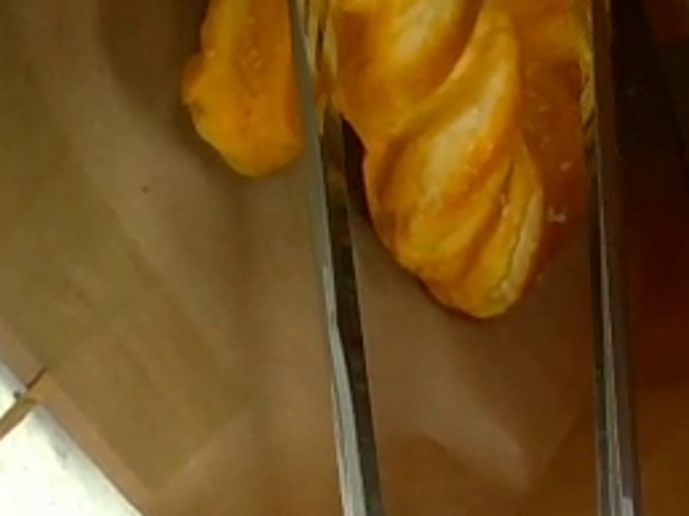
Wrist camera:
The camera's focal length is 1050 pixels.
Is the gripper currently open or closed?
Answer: It is open.
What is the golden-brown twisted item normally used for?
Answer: It is a baked good that is normally eaten as food.
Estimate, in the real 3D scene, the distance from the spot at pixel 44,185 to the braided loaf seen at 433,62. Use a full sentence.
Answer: A string stretched from the spot at pixel 44,185 to the braided loaf seen at 433,62 would measure 9.6cm.
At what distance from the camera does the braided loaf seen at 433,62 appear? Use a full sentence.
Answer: Looking through the camera, the braided loaf seen at 433,62 is about 25.6cm away.
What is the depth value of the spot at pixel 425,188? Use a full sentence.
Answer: From the lens, the spot at pixel 425,188 is about 27.2cm away.
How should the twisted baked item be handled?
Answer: Grip gently to avoid crushing it.
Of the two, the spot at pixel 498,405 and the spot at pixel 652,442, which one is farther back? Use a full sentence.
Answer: Between the spot at pixel 498,405 and the spot at pixel 652,442, the greater distance from the camera belongs to the spot at pixel 498,405.
